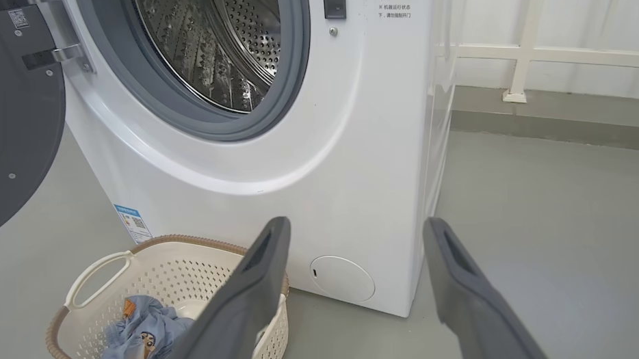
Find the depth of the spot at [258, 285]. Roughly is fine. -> 3 in
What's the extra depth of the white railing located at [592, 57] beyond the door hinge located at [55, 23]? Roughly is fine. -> 16 in
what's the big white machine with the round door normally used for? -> It's normally used for washing clothes.
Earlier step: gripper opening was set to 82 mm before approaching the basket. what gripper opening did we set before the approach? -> The gripper opening was set to 82 mm.
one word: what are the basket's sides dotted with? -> Holes
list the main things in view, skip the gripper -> washing machine, laundry basket, clothes, railing
